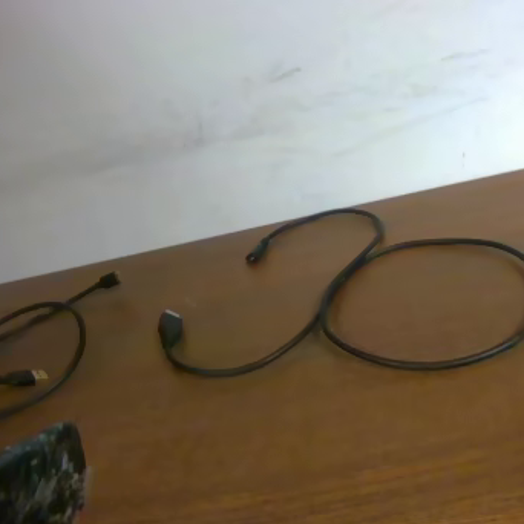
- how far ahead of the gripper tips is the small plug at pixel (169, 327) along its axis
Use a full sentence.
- For the fingertips to be even with the small plug at pixel (169, 327), the arm must advance 318 mm.
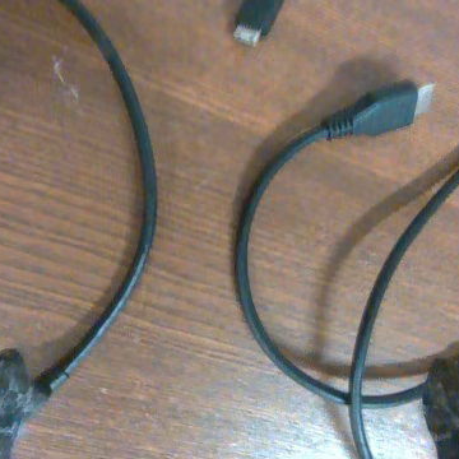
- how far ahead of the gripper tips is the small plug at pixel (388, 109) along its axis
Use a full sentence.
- For the fingertips to be even with the small plug at pixel (388, 109), the arm must advance 121 mm.
